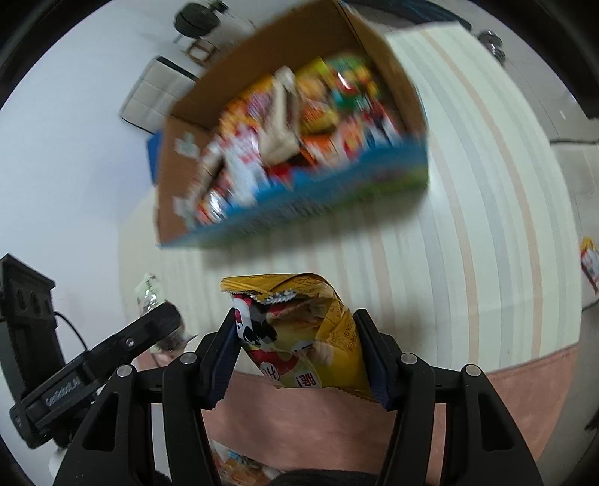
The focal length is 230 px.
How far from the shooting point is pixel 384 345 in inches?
3.19

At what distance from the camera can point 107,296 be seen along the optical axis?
654 mm

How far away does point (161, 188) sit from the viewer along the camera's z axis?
288 millimetres

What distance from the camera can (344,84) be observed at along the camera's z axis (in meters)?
0.207

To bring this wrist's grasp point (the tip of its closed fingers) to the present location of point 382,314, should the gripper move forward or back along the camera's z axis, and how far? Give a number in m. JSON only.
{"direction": "forward", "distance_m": 0.102}

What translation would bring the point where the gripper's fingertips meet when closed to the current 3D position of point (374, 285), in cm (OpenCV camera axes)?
(8.2, -0.4, 10.7)

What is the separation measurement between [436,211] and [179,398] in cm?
24.7

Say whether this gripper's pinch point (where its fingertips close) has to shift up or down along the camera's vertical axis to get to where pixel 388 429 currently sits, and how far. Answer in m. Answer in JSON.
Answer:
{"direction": "down", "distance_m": 0.190}

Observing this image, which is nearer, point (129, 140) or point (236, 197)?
point (236, 197)

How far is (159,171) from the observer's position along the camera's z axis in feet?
0.944

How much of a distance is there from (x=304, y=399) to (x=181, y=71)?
1.154m

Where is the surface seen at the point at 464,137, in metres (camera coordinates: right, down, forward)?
(0.181, -0.127, 0.178)

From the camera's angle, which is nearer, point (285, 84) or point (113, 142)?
point (285, 84)

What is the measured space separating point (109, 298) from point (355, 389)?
3.138 ft

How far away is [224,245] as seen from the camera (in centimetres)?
36.3

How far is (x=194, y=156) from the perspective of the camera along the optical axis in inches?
13.40

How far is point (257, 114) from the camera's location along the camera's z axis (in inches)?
10.79

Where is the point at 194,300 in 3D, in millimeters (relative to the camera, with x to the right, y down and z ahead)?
(-211, 95, 434)

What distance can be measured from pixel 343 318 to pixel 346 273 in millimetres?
169

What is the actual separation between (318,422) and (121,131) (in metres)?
1.316

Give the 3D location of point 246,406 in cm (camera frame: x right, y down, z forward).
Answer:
(-9.6, 28.5, 35.5)

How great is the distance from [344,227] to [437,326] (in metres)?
0.150

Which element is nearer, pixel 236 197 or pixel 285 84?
pixel 285 84

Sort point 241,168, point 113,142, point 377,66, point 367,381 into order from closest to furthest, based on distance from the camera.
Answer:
point 367,381
point 377,66
point 241,168
point 113,142

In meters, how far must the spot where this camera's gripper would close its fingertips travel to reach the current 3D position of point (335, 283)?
0.139

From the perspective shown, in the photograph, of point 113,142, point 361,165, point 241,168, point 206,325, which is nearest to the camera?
point 361,165

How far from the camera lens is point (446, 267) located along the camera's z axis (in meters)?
0.196
